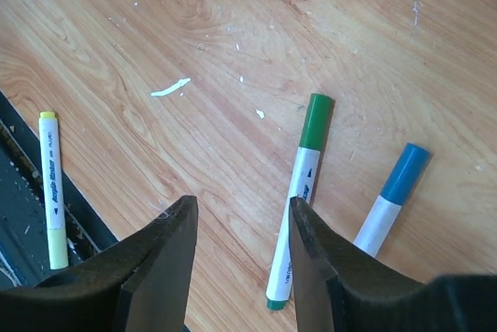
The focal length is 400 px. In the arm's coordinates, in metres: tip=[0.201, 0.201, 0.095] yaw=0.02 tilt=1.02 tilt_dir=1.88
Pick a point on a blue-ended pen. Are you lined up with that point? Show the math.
Blue-ended pen: pixel (415, 156)
Where the gripper would land, going straight down: (313, 200)
Error right in the image ≈ 0.055 m
Error up in the image ≈ 0.022 m
Image right, in the arm's axes = (cos(yaw), sin(yaw)) = (cos(0.02), sin(0.02)) = (1.000, 0.020)
Image up, in the arm's axes = (-sin(yaw), cos(yaw)) = (-0.020, 1.000)
Move = error right · image right + error up · image up = 0.055 · (1.000, 0.020) + 0.022 · (-0.020, 1.000) = (0.055, 0.023) m
Target = tip + move = (0.201, 0.201) + (0.055, 0.023) = (0.256, 0.224) m
Length of the move = √(0.055² + 0.023²) = 0.060 m
Lined up (within 0.02 m)? 0.060 ≥ 0.02, so no
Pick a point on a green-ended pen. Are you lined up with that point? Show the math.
Green-ended pen: pixel (319, 111)
Where the gripper would land, going straight down: (313, 200)
Error right in the image ≈ 0.007 m
Error up in the image ≈ 0.048 m
Image right, in the arm's axes = (cos(yaw), sin(yaw)) = (cos(0.02), sin(0.02)) = (1.000, 0.020)
Image up, in the arm's axes = (-sin(yaw), cos(yaw)) = (-0.020, 1.000)
Move = error right · image right + error up · image up = 0.007 · (1.000, 0.020) + 0.048 · (-0.020, 1.000) = (0.006, 0.048) m
Target = tip + move = (0.201, 0.201) + (0.006, 0.048) = (0.207, 0.249) m
Length of the move = √(0.006² + 0.048²) = 0.048 m
Lined up (within 0.02 m)? 0.048 ≥ 0.02, so no
